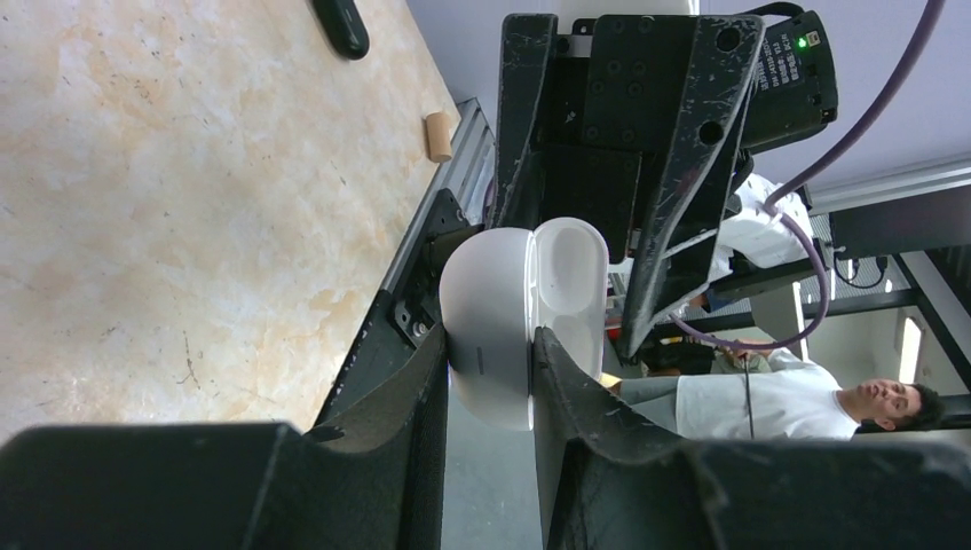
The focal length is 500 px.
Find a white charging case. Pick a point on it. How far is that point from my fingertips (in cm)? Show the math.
Where the fingertips would meet: pixel (493, 339), depth ≈ 14.9 cm
White charging case: pixel (523, 277), depth ≈ 12.4 cm
Ahead = object depth − fingertip depth = 12.4 − 14.9 = -2.5 cm
Right of the fingertips ≈ 0.8 cm
Down from the fingertips ≈ -1.9 cm
Distance = √(ahead² + right² + down²) = √((-2.5)² + 0.8² + (-1.9)²) = 3.2 cm
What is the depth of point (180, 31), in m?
0.293
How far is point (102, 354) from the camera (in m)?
0.225
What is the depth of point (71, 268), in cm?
22.1
